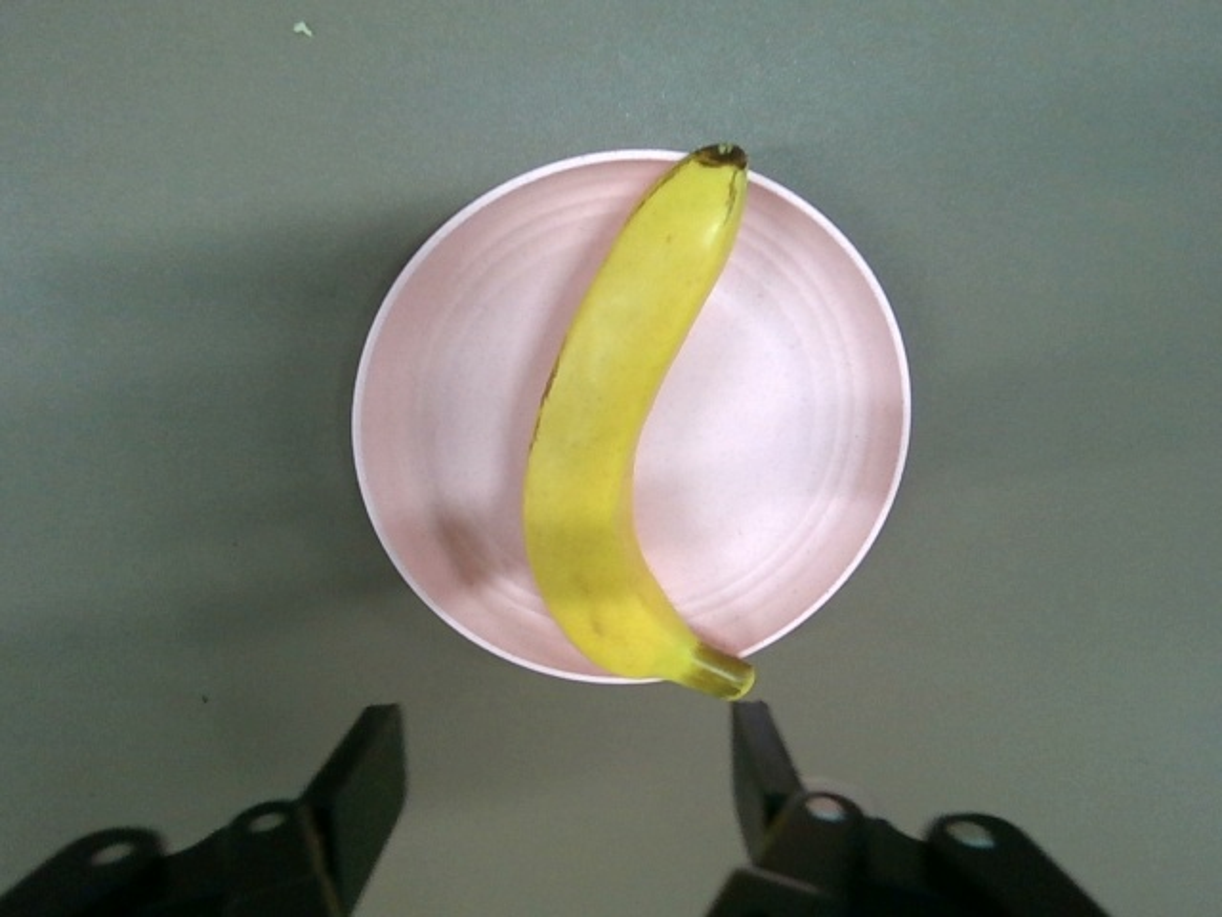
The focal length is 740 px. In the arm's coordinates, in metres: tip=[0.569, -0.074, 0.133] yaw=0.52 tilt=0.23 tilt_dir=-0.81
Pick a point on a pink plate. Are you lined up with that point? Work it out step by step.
Pink plate: pixel (774, 444)
Spot straight below the gripper: (564, 546)
Error right in the picture ≈ 0.080 m
Error up in the picture ≈ 0.023 m
Picture right, in the arm's axes = (cos(yaw), sin(yaw)) = (cos(0.52), sin(0.52)) = (0.868, 0.497)
Picture up, in the arm's axes = (-sin(yaw), cos(yaw)) = (-0.497, 0.868)
Move = error right · picture right + error up · picture up = 0.080 · (0.868, 0.497) + 0.023 · (-0.497, 0.868) = (0.058, 0.060) m
New position = tip + move = (0.569, -0.074) + (0.058, 0.060) = (0.627, -0.014) m
Distance to move = √(0.058² + 0.060²) = 0.083 m
Lined up (within 0.02 m)? 0.083 ≥ 0.02, so no
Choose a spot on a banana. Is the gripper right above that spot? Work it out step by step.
Banana: pixel (646, 295)
Spot straight below the gripper: (564, 546)
Error right in the picture ≈ 0.028 m
Error up in the picture ≈ 0.083 m
Picture right, in the arm's axes = (cos(yaw), sin(yaw)) = (cos(0.52), sin(0.52)) = (0.868, 0.497)
Picture up, in the arm's axes = (-sin(yaw), cos(yaw)) = (-0.497, 0.868)
Move = error right · picture right + error up · picture up = 0.028 · (0.868, 0.497) + 0.083 · (-0.497, 0.868) = (-0.017, 0.086) m
New position = tip + move = (0.569, -0.074) + (-0.017, 0.086) = (0.552, 0.012) m
Distance to move = √((-0.017)² + 0.086²) = 0.088 m
Lined up (within 0.02 m)? 0.088 ≥ 0.02, so no
